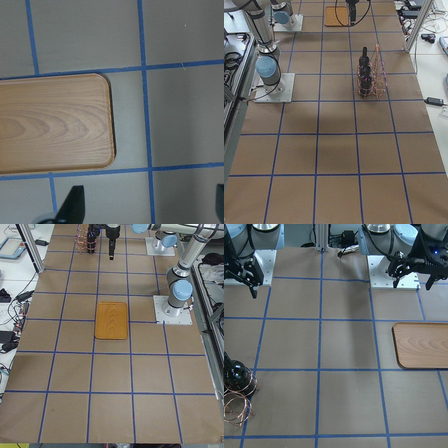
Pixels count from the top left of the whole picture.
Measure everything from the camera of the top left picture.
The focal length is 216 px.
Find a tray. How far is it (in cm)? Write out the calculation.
Location: (46, 123)
Endpoints: (43, 77), (50, 171)
Span in pixels = √((50 - 43)² + (171 - 77)²) = 94 px
True span ≈ 22.1 cm
Depth = focal length · true span / span in pixels = 216 · 22.1 / 94 = 50.8 cm
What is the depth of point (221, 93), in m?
0.48
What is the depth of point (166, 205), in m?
0.53
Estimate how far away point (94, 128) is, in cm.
49.9
